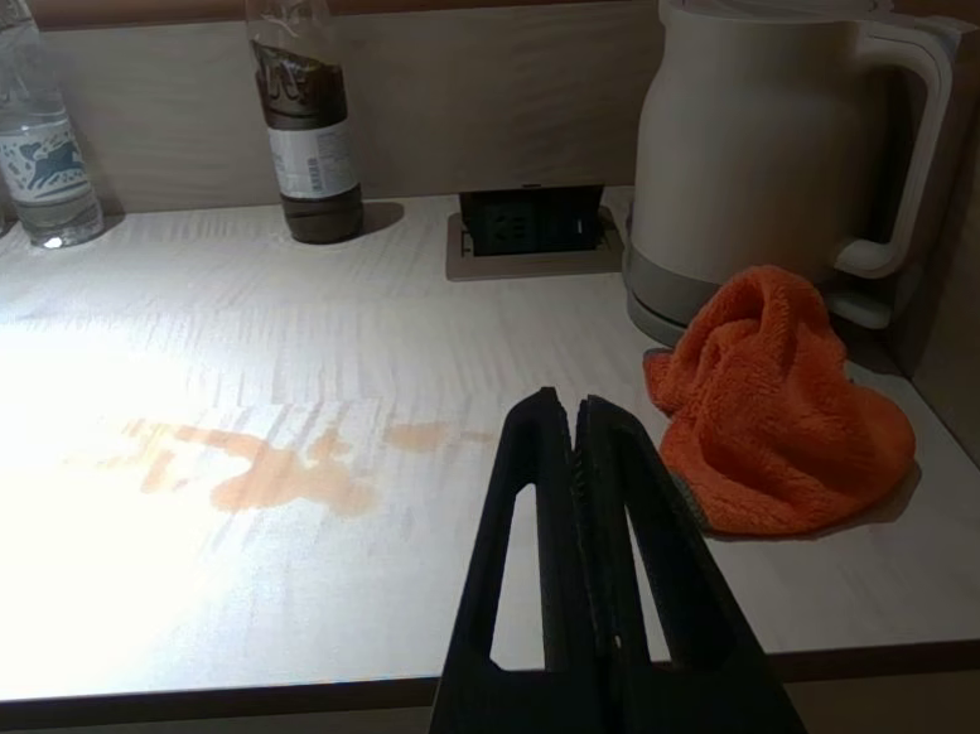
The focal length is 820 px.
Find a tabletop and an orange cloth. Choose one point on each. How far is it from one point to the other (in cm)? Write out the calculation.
Tabletop: pixel (83, 593), depth ≈ 35.1 cm
Orange cloth: pixel (776, 416), depth ≈ 33.9 cm
Gap in the image plane ≈ 30.4 cm
Depth gap = 35.1 - 33.9 = 1.2 cm
Distance = √(gap in the image plane² + depth gap²) = √(30.4² + 1.2²) = 30.4 cm
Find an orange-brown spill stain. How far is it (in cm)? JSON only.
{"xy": [271, 468], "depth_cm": 41.4}
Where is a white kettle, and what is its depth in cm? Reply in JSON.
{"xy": [763, 151], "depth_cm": 38.5}
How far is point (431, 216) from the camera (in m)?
0.655
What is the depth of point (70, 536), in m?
0.378
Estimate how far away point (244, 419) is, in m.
0.446
